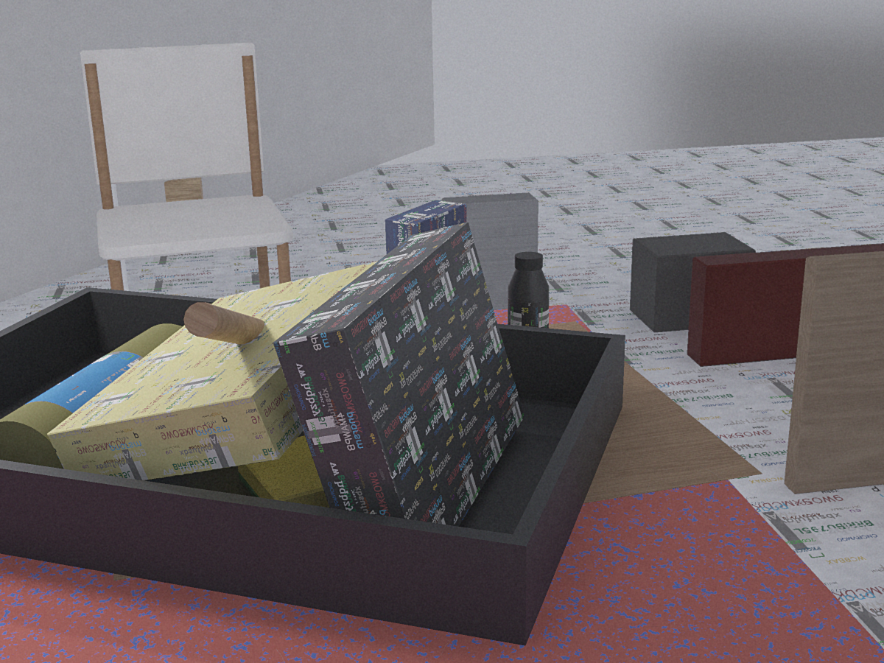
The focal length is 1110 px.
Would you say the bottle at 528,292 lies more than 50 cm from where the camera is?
Yes.

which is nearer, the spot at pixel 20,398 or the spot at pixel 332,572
I'd say the spot at pixel 332,572.

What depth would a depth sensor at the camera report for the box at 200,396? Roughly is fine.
The depth is 81 cm.

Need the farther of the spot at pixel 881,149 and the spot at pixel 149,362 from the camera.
The spot at pixel 881,149, by depth.

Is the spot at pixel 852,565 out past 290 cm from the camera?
No.

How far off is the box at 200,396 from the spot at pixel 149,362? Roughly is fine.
My estimate is 15 cm.

